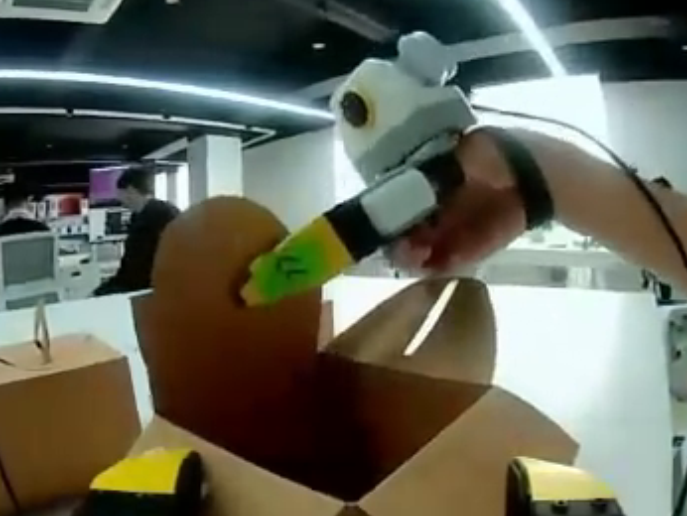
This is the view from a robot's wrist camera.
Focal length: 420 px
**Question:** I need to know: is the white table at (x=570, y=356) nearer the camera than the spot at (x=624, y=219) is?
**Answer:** no

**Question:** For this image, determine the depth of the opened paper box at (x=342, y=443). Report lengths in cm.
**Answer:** 21.0 cm

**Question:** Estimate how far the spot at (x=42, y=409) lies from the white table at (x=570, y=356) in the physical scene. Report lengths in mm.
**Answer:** 480 mm

